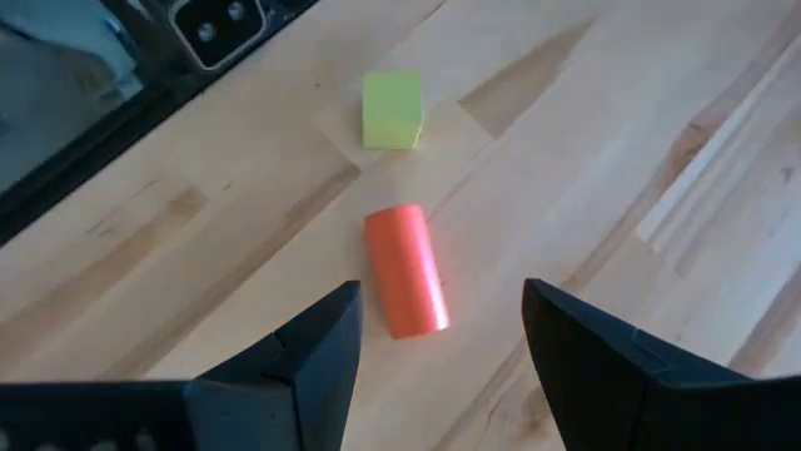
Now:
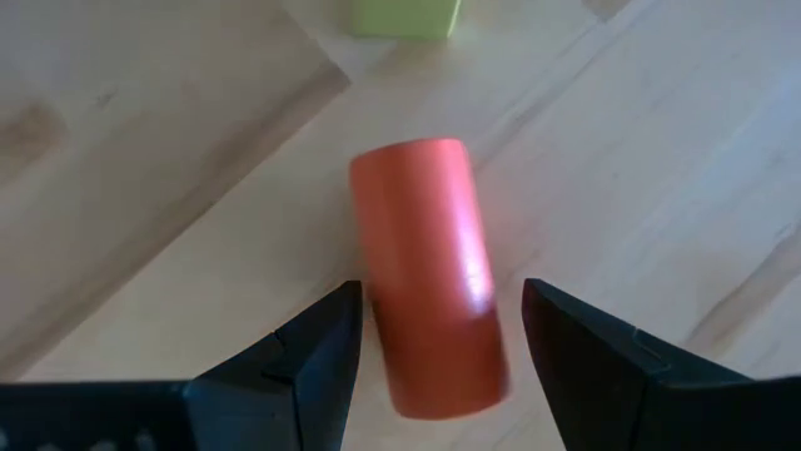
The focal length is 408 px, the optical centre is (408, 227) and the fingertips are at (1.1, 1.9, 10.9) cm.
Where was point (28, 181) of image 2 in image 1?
[184, 232]
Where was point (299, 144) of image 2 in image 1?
[334, 208]
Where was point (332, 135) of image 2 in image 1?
[352, 203]
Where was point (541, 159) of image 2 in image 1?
[464, 212]
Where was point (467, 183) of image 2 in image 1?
[424, 228]
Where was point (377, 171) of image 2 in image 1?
[378, 223]
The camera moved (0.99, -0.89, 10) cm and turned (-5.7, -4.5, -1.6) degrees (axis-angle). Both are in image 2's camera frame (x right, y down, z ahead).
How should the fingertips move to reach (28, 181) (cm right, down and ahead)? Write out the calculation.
In image 1: (184, 232)
Lens distortion: small
Corrected for the turn = (184, 232) rotated by (5.7, 4.5, 1.6) degrees = (224, 186)
Parallax in x = 224 − 28 = 196 px
Pixels from centre = 224 − 408 = -184 px
Depth = (focal length × move right − pixels from centre × move ahead) / parallax = (408 × 0.99 − (-184) × 10) / 196 = (403.92 − (-1840)) / 196 = 2243.92 / 196 = 11.4 cm
Right of the camera ≈ -10.8 cm
Down from the camera ≈ -1.3 cm
Offset = (right, down, depth) − fingertips = (-10.8, -1.3, 11.4) − (1.1, 1.9, 10.9) = (-11.9, -3.2, 0.5) cm
If I closed now, would that point be between the fingertips? no
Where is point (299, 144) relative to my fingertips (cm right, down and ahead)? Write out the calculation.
In image 1: (334, 208)
Lens distortion: small
Corrected for the turn = (334, 208) rotated by (5.7, 4.5, 1.6) degrees = (367, 166)
Parallax in x = 367 − 299 = 68 px
Pixels from centre = 367 − 408 = -41 px
Depth = (focal length × move right − pixels from centre × move ahead) / parallax = (408 × 0.99 − (-41) × 10) / 68 = (403.92 − (-410)) / 68 = 813.92 / 68 = 12.0 cm
Right of the camera = (x − centre x) × depth / focal length = (299 − 408) × 12.0 / 408 = -3.2 cm
Down from the camera = (y − centre y) × depth / focal length = (144 − 227) × 12.0 / 408 = -2.4 cm
Offset = (right, down, depth) − fingertips = (-3.2, -2.4, 12.0) − (1.1, 1.9, 10.9) = (-4.3, -4.3, 1.1) cm
If I closed now, would that point be between the fingertips? no
